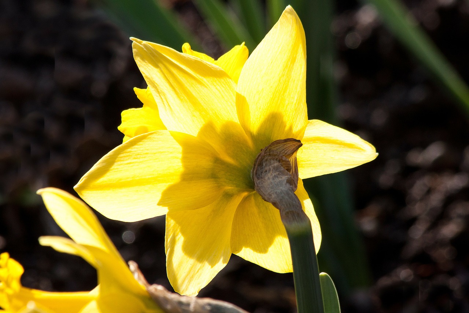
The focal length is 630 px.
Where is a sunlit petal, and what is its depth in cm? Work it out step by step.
Location: (276, 83)
Opposite edges: (264, 145), (288, 6)
Apparent size = sqrt((288 - 264)^2 + (145 - 6)^2) = 141 px
True size: about 4.2 cm
Depth = focal length * true size / apparent size = 630 * 4.2 / 141 = 18.8 cm
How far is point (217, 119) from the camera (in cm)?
19.3
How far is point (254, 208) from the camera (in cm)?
20.2
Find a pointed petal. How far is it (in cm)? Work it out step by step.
Location: (152, 177)
Opposite edges: (77, 192), (212, 165)
Apparent size = sqrt((212 - 77)^2 + (192 - 165)^2) = 138 px
True size: about 4.1 cm
Depth = focal length * true size / apparent size = 630 * 4.1 / 138 = 18.7 cm
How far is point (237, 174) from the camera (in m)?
0.197
